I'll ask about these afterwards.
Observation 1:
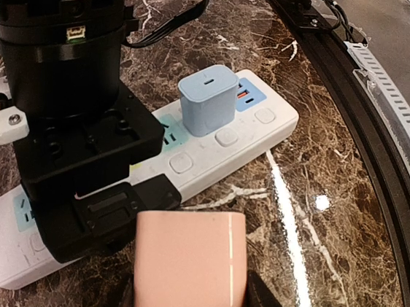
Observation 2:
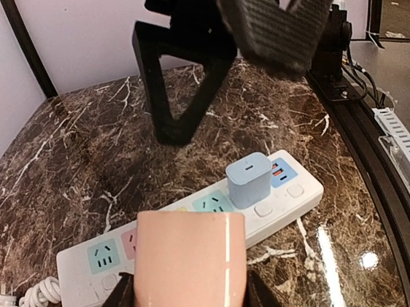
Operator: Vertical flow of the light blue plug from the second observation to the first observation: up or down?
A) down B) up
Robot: B
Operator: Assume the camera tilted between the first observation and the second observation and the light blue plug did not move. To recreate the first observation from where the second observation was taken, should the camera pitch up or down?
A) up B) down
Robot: B
